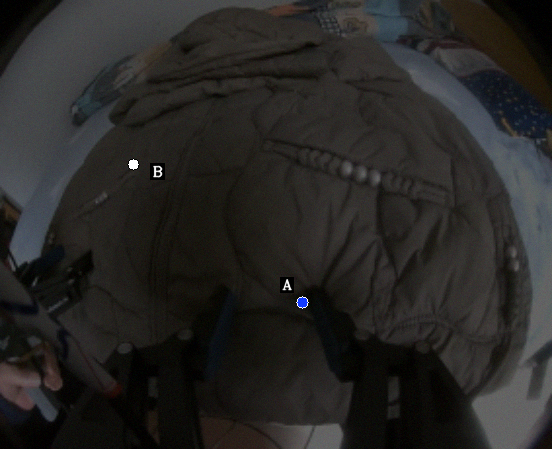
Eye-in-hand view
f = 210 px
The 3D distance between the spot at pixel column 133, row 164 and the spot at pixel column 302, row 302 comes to 220 mm.
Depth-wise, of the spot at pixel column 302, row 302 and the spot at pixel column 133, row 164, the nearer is the spot at pixel column 302, row 302.
